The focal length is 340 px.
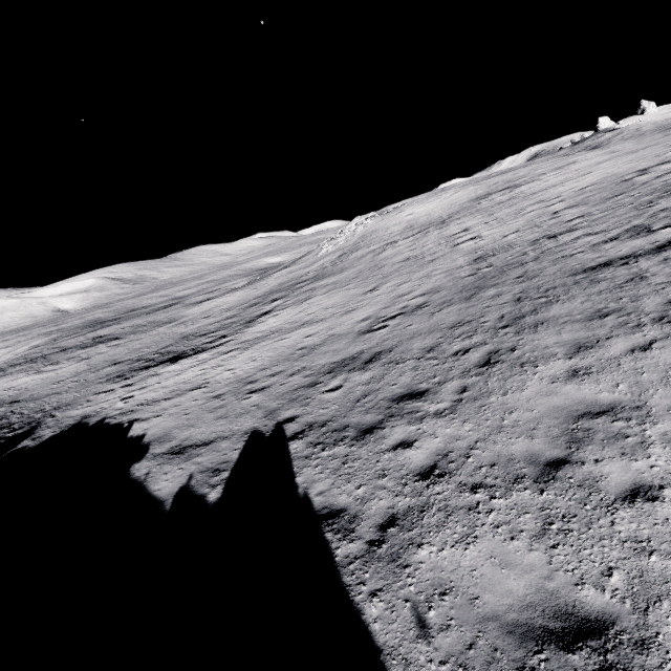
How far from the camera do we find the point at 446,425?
26.1ft

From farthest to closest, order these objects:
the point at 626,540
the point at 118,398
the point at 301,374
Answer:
1. the point at 118,398
2. the point at 301,374
3. the point at 626,540

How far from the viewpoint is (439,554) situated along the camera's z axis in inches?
210

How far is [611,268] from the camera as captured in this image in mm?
11492

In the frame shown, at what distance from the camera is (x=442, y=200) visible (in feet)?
125

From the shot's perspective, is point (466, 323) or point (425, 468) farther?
point (466, 323)

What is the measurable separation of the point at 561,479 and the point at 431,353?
18.9 ft

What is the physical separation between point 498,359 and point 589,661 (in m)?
6.71

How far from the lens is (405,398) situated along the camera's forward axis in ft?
31.1

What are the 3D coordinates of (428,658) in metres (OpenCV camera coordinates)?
(1.16, 4.03, 4.18)

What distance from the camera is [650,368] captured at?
23.4 ft

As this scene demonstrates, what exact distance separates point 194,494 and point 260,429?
2618 mm

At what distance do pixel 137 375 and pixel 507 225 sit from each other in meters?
25.5

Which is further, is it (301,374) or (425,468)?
(301,374)

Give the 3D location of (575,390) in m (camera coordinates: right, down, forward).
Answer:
(5.28, 1.21, 7.40)

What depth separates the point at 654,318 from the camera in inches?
333

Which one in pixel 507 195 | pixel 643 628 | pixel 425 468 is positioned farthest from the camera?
pixel 507 195

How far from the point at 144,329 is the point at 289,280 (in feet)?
60.2

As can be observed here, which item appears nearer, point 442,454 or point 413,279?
point 442,454

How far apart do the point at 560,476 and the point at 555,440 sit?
879 millimetres

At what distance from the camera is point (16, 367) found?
36438mm

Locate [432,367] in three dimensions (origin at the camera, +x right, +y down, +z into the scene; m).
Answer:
(3.00, 0.99, 10.39)

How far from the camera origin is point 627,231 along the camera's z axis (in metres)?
13.6
